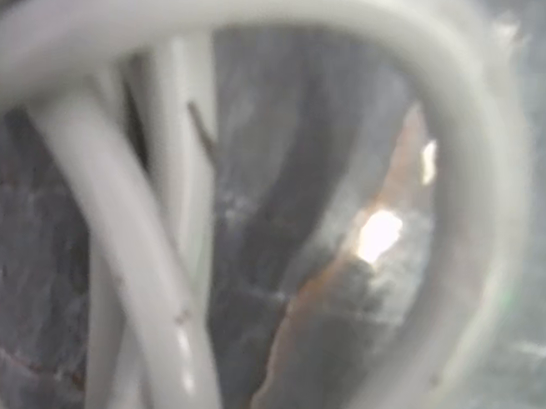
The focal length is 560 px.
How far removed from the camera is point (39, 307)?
74mm

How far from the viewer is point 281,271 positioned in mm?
79

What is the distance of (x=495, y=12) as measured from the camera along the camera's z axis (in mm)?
77

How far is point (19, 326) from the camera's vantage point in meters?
0.074

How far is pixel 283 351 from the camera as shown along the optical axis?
0.082 metres

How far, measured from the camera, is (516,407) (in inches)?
3.62

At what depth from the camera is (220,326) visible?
79 mm

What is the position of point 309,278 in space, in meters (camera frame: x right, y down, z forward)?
(0.004, 0.010, 0.080)

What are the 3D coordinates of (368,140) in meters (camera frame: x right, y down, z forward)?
(0.010, -0.007, 0.077)

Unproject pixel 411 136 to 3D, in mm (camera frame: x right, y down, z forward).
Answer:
(15, -7, 78)

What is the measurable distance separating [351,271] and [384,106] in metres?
0.020

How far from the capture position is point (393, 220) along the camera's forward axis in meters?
0.080

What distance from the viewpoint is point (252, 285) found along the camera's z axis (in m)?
0.078
